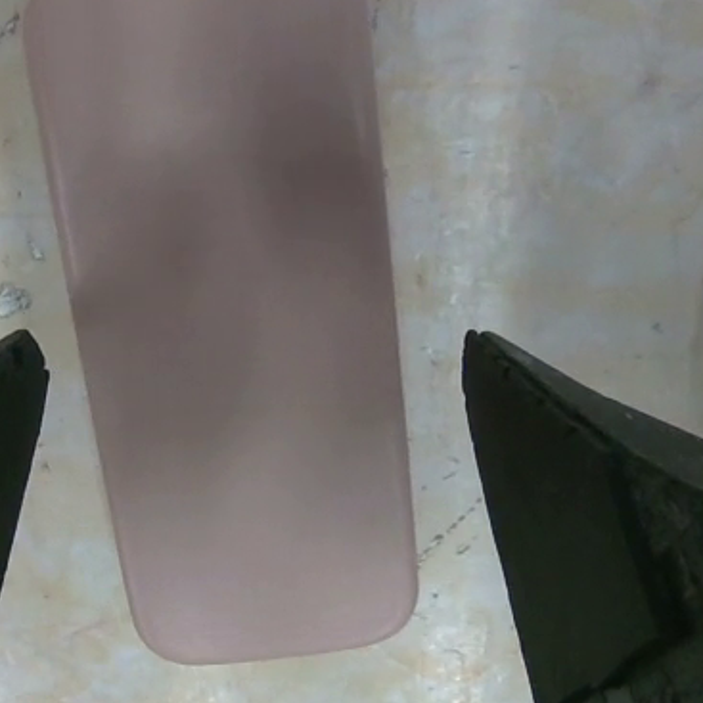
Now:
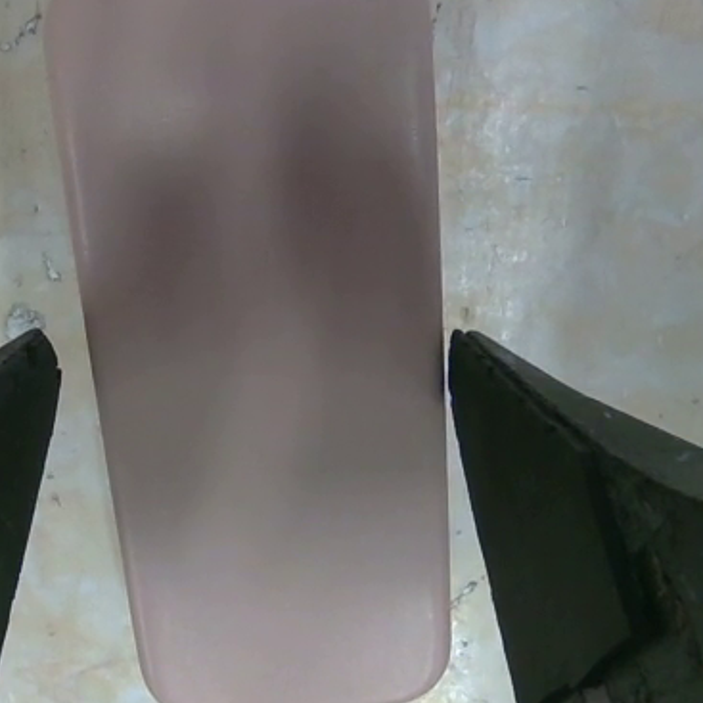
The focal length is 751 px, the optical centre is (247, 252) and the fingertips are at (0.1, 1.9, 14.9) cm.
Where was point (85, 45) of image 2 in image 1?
[54, 36]
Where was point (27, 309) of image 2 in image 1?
[14, 287]
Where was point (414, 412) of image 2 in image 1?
[376, 377]
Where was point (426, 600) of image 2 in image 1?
[394, 554]
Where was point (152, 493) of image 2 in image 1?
[138, 465]
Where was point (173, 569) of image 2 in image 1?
[160, 531]
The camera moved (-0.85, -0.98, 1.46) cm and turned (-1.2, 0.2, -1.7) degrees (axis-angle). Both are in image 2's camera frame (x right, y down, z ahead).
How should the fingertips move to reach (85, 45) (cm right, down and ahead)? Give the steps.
In image 1: (54, 36)
Lens distortion: small
Corrected for the turn = (54, 36) rotated by (1.2, -0.2, 1.7) degrees = (57, 13)
Disparity in y = 13 − 45 = -32 px
Pixels from centre = 13 − 252 = -239 px
Depth = (focal length × move down − pixels from centre × move ahead) / disparity = (751 × (-0.98) − (-239) × 1.46) / (-32) = (-735.98 − (-348.94)) / (-32) = -387.04 / (-32) = 12.1 cm
Right of the camera = (x − centre x) × depth / focal length = (85 − 247) × 12.1 / 751 = -2.6 cm
Down from the camera = (y − centre y) × depth / focal length = (45 − 252) × 12.1 / 751 = -3.3 cm
Offset = (right, down, depth) − fingertips = (-2.6, -3.3, 12.1) − (0.1, 1.9, 14.9) = (-2.7, -5.2, -2.8) cm
Between the fingers? no
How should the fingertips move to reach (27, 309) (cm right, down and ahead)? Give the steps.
In image 1: (14, 287)
Lens distortion: small
Corrected for the turn = (14, 287) rotated by (1.2, -0.2, 1.7) degrees = (11, 264)
Disparity in y = 264 − 309 = -45 px
Pixels from centre = 264 − 252 = 12 px
Depth = (focal length × move down − pixels from centre × move ahead) / disparity = (751 × (-0.98) − 12 × 1.46) / (-45) = (-735.98 − 17.52) / (-45) = -753.5 / (-45) = 16.7 cm
Right of the camera = (x − centre x) × depth / focal length = (27 − 247) × 16.7 / 751 = -4.9 cm
Down from the camera = (y − centre y) × depth / focal length = (309 − 252) × 16.7 / 751 = 1.3 cm
Offset = (right, down, depth) − fingertips = (-4.9, 1.3, 16.7) − (0.1, 1.9, 14.9) = (-5.0, -0.6, 1.8) cm
Between the fingers? no
